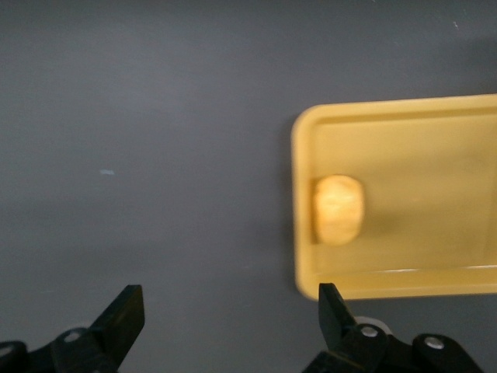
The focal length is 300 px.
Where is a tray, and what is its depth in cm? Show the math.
Location: (419, 155)
Endpoints: (392, 101), (400, 297)
Size in pixels = √((400 - 392)² + (297 - 101)²) = 196 px
Actual size ≈ 26.2 cm
Depth = focal length × actual size / size in pixels = 300 × 26.2 / 196 = 40.1 cm
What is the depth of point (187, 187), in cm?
41.6
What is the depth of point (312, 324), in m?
0.463
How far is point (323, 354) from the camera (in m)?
0.087
